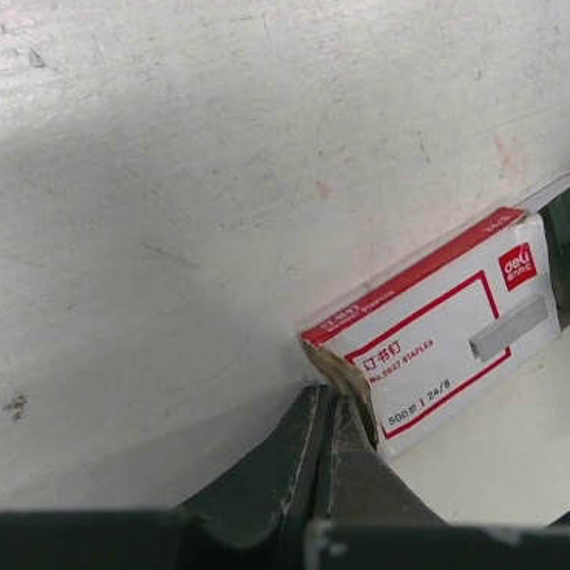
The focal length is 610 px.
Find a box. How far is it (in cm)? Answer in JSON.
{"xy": [424, 337], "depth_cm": 14.8}
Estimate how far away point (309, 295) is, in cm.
14.4
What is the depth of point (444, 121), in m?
0.149
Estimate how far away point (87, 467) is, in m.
0.130
